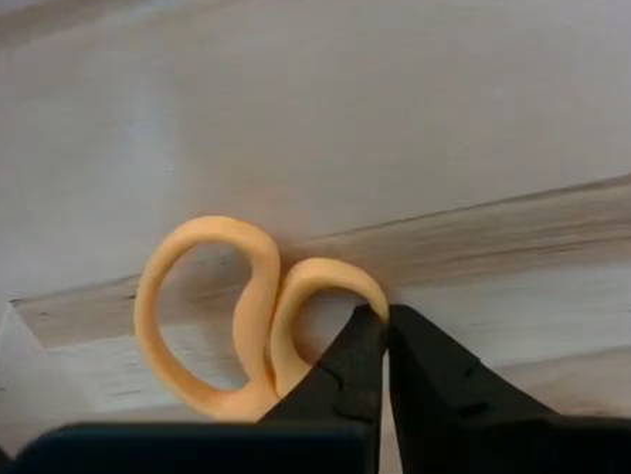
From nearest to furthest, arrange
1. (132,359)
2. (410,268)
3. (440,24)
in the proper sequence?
(440,24) → (410,268) → (132,359)

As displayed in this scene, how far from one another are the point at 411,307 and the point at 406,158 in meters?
0.036

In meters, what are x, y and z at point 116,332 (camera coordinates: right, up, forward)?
(-0.052, -0.025, 0.122)

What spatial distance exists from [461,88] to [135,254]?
80mm

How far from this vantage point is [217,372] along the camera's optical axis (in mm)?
124

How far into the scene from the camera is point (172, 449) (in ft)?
0.116

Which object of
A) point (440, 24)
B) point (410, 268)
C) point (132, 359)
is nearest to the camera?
point (440, 24)

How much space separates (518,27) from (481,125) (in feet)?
0.056

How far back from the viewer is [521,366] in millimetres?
111

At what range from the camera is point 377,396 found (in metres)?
0.065

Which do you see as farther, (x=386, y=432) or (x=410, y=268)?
(x=386, y=432)

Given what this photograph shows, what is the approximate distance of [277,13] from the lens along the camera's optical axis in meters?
0.080

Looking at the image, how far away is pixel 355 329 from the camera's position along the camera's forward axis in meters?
0.089

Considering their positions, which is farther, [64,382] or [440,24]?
[64,382]

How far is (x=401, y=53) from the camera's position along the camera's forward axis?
8.0 centimetres

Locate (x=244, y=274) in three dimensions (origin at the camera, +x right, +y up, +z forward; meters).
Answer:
(-0.016, -0.009, 0.107)

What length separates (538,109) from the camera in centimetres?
8.1

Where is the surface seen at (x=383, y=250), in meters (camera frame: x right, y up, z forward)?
(0.015, -0.003, 0.100)

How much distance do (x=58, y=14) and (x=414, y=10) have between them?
0.209ft

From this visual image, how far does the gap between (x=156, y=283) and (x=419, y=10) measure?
2.95 inches

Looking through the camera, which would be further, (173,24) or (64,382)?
(64,382)

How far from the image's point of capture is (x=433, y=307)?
0.106 m

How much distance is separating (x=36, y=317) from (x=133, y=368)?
0.093ft
